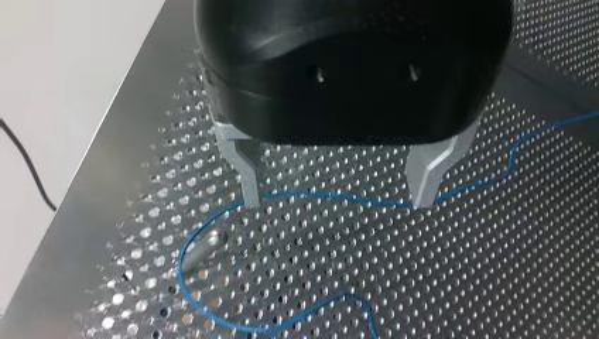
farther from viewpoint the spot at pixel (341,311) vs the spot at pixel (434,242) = The spot at pixel (434,242).
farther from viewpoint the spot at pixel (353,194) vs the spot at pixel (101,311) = The spot at pixel (353,194).
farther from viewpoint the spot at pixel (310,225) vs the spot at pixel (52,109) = The spot at pixel (310,225).
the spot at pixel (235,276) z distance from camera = 40.2 centimeters.
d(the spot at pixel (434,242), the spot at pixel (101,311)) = 35.5 centimeters.
